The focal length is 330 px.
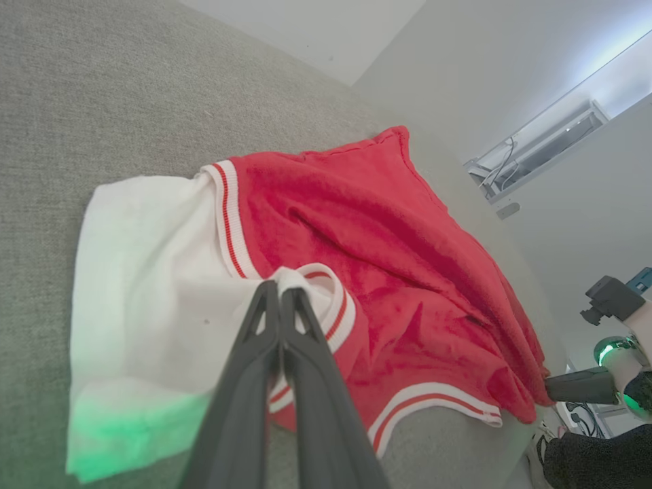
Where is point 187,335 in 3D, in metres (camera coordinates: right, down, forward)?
(-0.054, 0.035, 0.124)

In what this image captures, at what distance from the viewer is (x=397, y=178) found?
0.320m

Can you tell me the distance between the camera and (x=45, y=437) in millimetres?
91

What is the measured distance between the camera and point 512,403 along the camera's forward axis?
284 mm

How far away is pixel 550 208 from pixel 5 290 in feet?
4.798

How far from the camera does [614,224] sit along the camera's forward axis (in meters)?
1.129

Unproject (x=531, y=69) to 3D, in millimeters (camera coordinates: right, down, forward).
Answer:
(598, -511, 1011)

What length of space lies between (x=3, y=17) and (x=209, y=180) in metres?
0.138

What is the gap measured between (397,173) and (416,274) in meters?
0.117

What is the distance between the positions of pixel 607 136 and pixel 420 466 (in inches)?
53.40

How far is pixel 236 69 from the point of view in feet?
0.839

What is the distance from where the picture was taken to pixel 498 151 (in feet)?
4.574

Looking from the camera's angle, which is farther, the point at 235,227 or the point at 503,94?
the point at 503,94

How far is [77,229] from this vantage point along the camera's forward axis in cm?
11.9

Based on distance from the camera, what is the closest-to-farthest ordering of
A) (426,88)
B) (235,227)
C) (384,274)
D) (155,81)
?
(235,227) → (155,81) → (384,274) → (426,88)

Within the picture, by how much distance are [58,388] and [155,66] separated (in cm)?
18.7

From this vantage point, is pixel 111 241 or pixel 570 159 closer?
pixel 111 241

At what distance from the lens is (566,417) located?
1.077 meters

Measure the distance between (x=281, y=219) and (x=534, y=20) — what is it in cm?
99.5

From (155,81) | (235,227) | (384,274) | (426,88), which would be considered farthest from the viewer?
(426,88)

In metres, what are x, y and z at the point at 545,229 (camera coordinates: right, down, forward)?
(0.767, -0.055, 1.252)

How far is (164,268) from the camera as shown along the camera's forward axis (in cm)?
12.7

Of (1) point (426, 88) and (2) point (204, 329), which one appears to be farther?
(1) point (426, 88)
